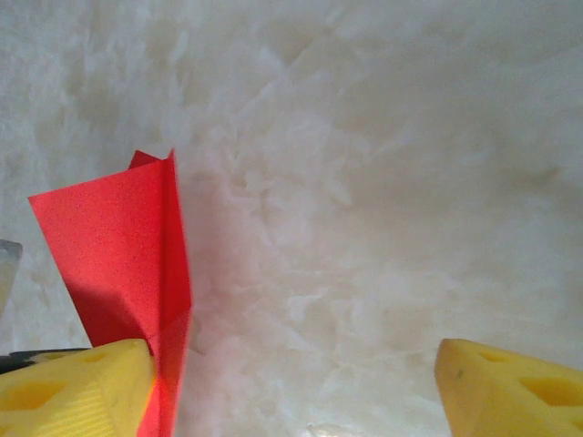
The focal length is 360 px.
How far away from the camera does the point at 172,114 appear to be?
262mm

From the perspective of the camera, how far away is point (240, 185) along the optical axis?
22.2 centimetres

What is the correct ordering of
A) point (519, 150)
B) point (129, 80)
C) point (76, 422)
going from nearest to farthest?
1. point (76, 422)
2. point (519, 150)
3. point (129, 80)

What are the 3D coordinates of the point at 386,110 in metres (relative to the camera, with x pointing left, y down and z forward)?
(-0.046, -0.054, 0.173)

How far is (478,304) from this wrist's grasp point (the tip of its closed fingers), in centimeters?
9.3

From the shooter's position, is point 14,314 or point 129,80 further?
point 14,314

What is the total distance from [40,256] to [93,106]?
0.166 meters

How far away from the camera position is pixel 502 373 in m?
0.071

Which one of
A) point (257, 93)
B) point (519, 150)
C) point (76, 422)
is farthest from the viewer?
point (257, 93)

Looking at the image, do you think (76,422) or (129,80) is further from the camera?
(129,80)

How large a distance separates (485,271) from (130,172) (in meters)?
0.181

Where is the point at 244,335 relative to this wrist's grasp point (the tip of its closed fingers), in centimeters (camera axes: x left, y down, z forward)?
(2.8, 3.2, 11.8)

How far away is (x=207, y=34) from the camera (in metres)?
0.247

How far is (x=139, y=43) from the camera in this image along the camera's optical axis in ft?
0.955

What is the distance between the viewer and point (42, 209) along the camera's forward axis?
6.72 inches

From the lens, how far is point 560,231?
133mm

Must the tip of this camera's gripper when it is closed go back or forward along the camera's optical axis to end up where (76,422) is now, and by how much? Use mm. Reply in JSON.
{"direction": "back", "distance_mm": 29}

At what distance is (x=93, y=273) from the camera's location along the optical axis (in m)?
0.186

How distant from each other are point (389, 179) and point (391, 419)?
111 mm

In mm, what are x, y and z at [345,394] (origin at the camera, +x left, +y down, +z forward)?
(-27, 85, 175)

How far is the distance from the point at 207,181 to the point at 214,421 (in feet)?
0.497

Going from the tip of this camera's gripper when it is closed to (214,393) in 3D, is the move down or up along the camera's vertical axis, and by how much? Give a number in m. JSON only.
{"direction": "down", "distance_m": 0.071}

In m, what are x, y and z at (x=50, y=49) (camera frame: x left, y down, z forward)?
(0.260, -0.187, 0.382)

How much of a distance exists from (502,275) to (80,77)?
0.386 meters

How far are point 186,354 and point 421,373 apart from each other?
0.153m

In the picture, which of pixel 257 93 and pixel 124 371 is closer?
pixel 124 371

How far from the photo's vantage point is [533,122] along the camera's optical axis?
0.459 ft
